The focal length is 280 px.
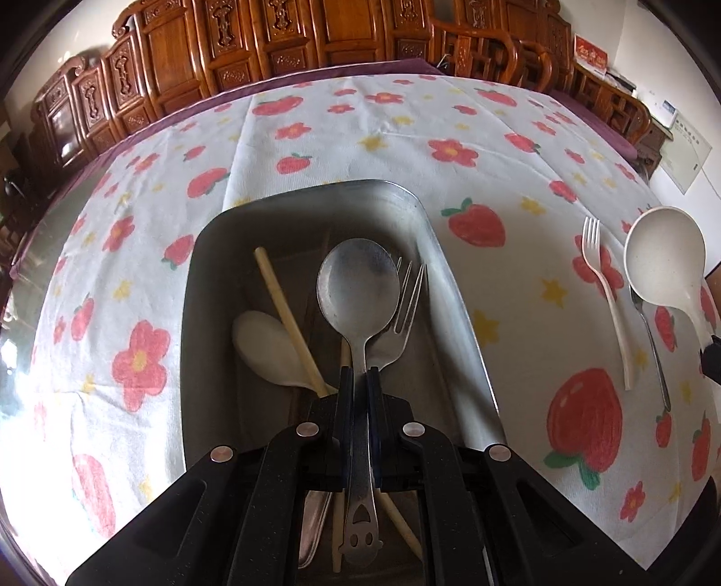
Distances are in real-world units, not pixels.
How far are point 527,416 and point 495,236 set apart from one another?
13.2cm

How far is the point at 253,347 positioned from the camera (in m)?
0.14

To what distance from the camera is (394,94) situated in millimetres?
327

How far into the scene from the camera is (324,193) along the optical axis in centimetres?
14.4

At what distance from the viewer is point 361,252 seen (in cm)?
13.5

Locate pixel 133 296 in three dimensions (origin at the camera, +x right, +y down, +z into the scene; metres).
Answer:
(-0.195, -0.009, 0.180)

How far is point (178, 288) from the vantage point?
0.18m

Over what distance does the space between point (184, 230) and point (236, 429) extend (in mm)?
185

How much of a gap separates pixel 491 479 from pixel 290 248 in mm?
164

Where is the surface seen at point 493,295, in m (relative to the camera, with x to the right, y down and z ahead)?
(0.088, -0.007, 0.168)

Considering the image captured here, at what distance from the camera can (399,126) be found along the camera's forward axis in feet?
0.89

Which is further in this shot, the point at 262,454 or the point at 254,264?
the point at 254,264

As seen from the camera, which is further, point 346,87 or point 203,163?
point 346,87

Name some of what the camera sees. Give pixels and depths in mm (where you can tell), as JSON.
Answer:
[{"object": "metal tray", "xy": [451, 289], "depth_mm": 111}, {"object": "white spoon", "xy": [268, 350], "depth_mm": 135}, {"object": "metal spoon", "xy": [358, 284], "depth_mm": 133}, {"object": "metal fork", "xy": [388, 349], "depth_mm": 142}, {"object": "plastic fork", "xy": [606, 293]}]

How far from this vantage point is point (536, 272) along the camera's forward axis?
0.576 feet

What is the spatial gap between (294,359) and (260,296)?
60mm

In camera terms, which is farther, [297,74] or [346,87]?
[297,74]

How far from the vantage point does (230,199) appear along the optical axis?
222mm
